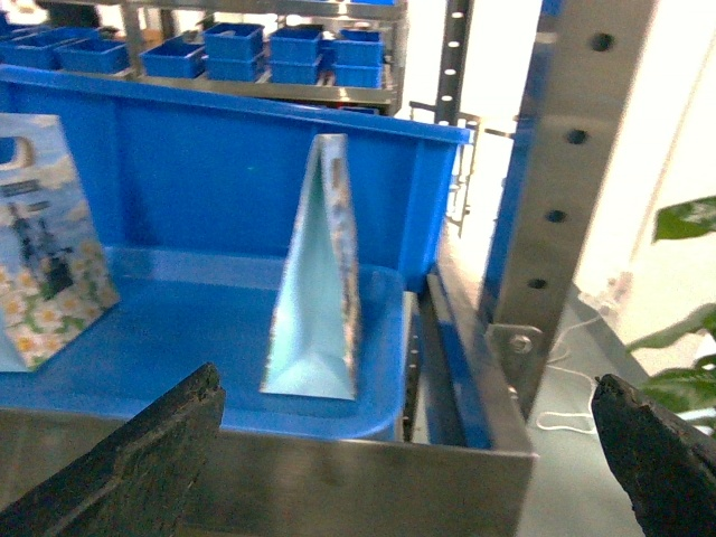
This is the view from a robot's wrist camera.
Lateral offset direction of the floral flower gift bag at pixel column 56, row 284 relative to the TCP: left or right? left
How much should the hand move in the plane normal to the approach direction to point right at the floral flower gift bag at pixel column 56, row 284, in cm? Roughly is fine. left 24 and down 9
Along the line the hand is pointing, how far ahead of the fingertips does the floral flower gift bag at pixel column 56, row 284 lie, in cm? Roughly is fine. 19
